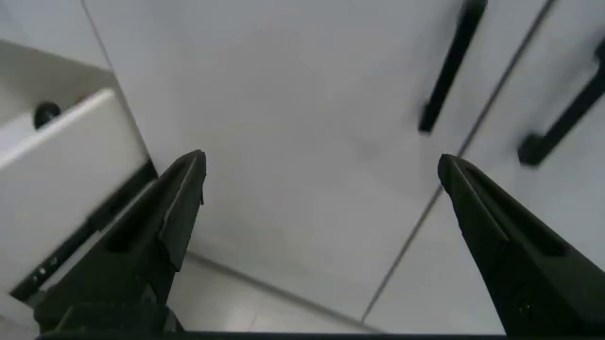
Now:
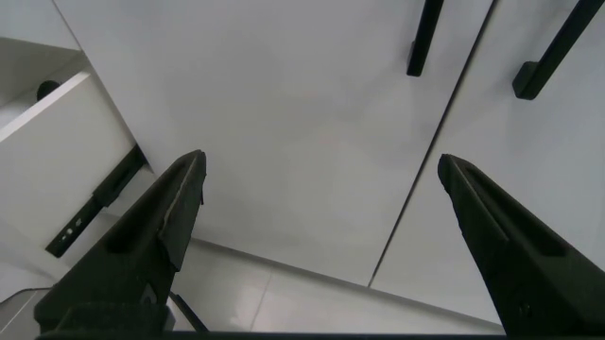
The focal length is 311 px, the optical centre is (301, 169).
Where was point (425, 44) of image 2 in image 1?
[438, 107]
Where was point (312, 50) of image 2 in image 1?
[330, 96]
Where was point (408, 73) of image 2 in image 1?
[420, 128]
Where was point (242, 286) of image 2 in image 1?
[235, 306]
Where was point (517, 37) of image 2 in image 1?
[526, 109]
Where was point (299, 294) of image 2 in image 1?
[291, 319]
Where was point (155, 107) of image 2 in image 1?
[173, 128]
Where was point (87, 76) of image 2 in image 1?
[113, 93]
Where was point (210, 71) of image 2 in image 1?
[230, 102]
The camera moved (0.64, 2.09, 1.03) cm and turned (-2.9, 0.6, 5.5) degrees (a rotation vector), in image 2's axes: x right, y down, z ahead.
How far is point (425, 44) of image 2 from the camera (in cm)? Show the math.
Match in image 1: (438, 107)
Lens distortion: small
Without the rotation = (438, 107) rotated by (2.9, -0.6, -5.5) degrees = (428, 78)
Shift in y = 78 - 44 = 34 px
Pixels from centre = 78 - 169 = -91 px
Depth = (focal length * move down - pixels from centre * move ahead) / shift = (311 * 2.09 - (-91) * 1.03) / 34 = (649.99 - (-93.73)) / 34 = 743.72 / 34 = 21.9 cm
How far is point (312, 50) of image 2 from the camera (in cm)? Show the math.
Match in image 1: (330, 96)
Lens distortion: small
Without the rotation = (330, 96) rotated by (2.9, -0.6, -5.5) degrees = (319, 77)
Shift in y = 77 - 50 = 27 px
Pixels from centre = 77 - 169 = -92 px
Depth = (focal length * move down - pixels from centre * move ahead) / shift = (311 * 2.09 - (-92) * 1.03) / 27 = (649.99 - (-94.76)) / 27 = 744.75 / 27 = 27.6 cm
